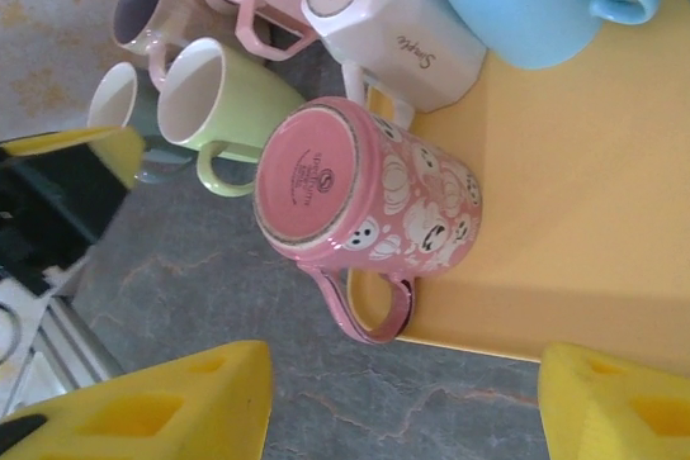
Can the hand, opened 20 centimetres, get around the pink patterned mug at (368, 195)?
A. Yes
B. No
A
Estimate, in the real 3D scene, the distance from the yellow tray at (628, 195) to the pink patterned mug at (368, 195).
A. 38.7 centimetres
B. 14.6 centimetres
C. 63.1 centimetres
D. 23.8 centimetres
B
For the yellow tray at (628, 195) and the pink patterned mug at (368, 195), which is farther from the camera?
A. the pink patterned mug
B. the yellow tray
B
